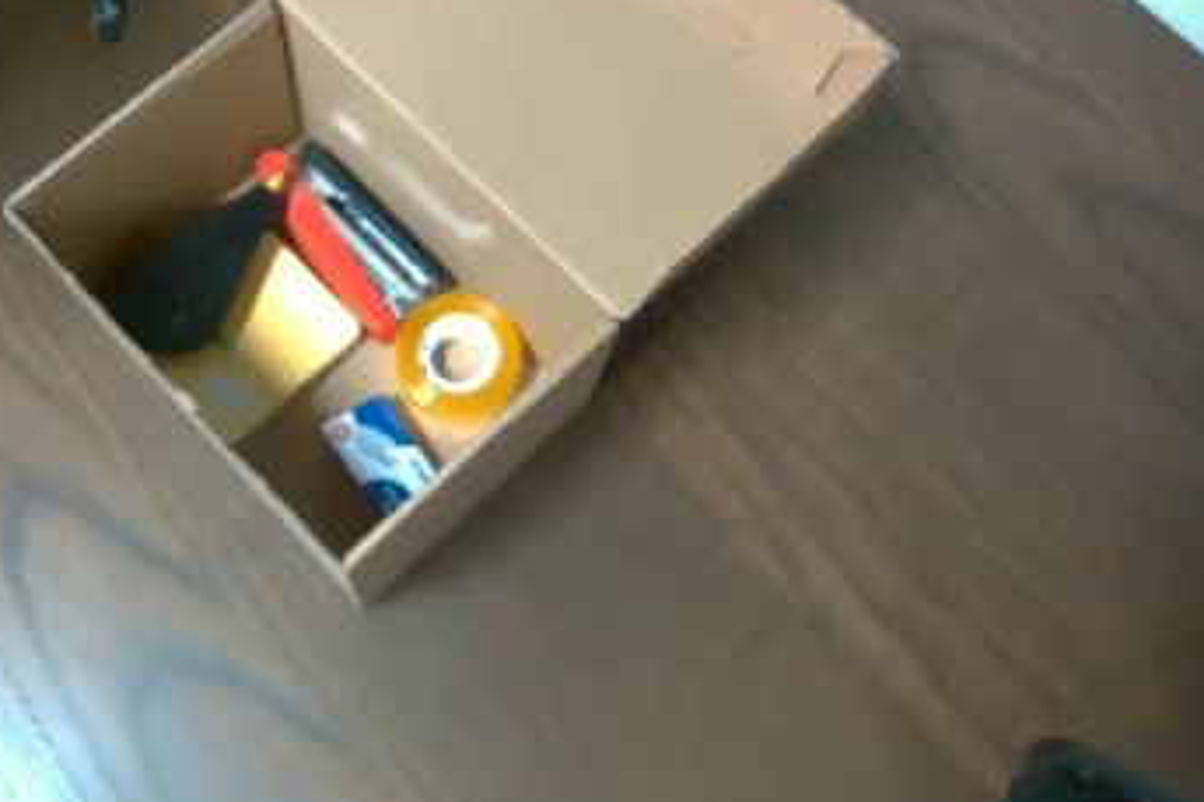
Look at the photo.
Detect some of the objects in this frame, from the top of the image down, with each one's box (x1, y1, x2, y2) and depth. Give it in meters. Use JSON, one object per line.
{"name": "black object", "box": [298, 144, 452, 319], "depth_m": 0.504}
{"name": "red utility knife", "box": [256, 151, 399, 343], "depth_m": 0.505}
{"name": "black object", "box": [108, 186, 280, 357], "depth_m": 0.483}
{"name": "orange tape roll", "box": [396, 291, 525, 424], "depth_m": 0.502}
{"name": "blue and white packet", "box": [322, 396, 438, 515], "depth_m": 0.481}

